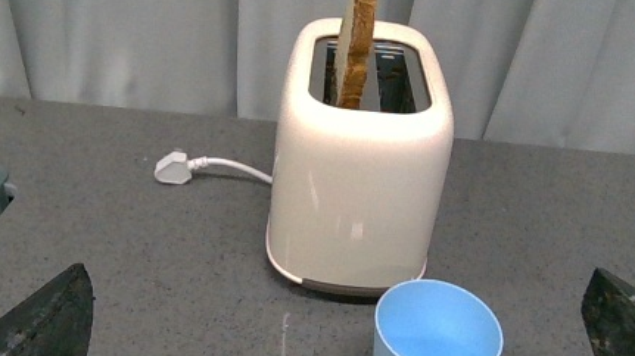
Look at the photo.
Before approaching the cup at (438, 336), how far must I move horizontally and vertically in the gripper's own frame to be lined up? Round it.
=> Right: 10 cm, down: 23 cm
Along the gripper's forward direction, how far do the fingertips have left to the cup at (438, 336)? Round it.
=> Around 22 cm
